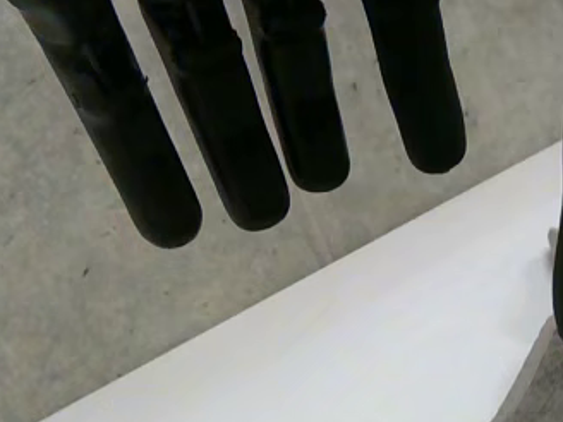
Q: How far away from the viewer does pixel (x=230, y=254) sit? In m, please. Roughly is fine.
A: Estimated at 0.66 meters.
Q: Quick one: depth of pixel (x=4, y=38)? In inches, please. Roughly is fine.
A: Estimated at 24 inches.
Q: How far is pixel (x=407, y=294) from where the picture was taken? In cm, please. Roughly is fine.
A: The depth is 51 centimeters.
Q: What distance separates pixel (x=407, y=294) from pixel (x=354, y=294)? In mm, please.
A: About 67 millimeters.
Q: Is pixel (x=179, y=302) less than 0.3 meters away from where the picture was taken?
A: No.
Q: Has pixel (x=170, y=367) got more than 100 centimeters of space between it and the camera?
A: No.
